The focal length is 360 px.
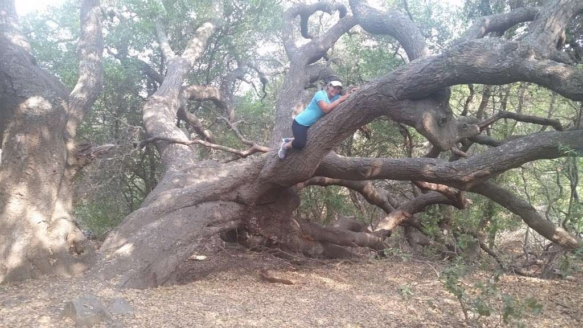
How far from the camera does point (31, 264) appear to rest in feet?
12.3

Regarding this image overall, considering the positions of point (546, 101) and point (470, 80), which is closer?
point (470, 80)

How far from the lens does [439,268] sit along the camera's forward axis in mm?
4777

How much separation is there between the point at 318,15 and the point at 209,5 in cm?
484

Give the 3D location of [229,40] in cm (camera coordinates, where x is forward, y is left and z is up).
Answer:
(875, 149, 298)

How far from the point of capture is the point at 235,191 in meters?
5.01

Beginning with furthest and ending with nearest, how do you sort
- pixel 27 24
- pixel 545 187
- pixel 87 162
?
pixel 27 24 → pixel 545 187 → pixel 87 162

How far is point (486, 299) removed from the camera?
9.64ft

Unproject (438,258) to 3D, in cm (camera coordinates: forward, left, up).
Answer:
(570, -231, -148)

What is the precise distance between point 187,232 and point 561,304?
424 cm

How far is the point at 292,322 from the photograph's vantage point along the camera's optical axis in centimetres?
315

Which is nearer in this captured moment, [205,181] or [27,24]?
[205,181]

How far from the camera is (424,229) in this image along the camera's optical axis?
19.8 feet

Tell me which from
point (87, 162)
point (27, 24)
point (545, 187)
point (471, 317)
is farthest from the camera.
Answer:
point (27, 24)

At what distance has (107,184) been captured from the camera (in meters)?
5.87

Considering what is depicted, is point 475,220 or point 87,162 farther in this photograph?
point 475,220

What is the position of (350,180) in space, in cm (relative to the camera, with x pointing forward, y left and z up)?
(516, -84, -23)

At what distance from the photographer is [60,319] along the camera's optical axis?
2867mm

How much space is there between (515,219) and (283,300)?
15.1ft

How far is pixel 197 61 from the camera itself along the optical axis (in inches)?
348

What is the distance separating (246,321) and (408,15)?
627 cm

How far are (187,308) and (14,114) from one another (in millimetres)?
2974

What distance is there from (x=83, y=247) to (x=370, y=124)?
17.0ft
